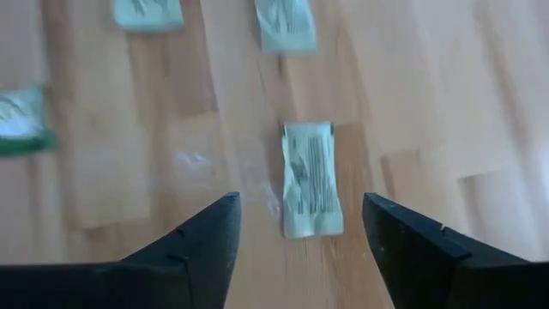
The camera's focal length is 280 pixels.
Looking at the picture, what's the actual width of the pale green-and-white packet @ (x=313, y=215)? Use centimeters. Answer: Roughly 2.8 cm
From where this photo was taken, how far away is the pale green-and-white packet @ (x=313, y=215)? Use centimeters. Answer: Roughly 15.3 cm
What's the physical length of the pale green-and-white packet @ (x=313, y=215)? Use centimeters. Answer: Roughly 6.2 cm
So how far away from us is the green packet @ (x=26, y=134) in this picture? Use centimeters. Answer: Roughly 14.0 cm
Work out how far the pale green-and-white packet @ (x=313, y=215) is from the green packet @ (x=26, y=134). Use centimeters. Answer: Roughly 15.5 cm
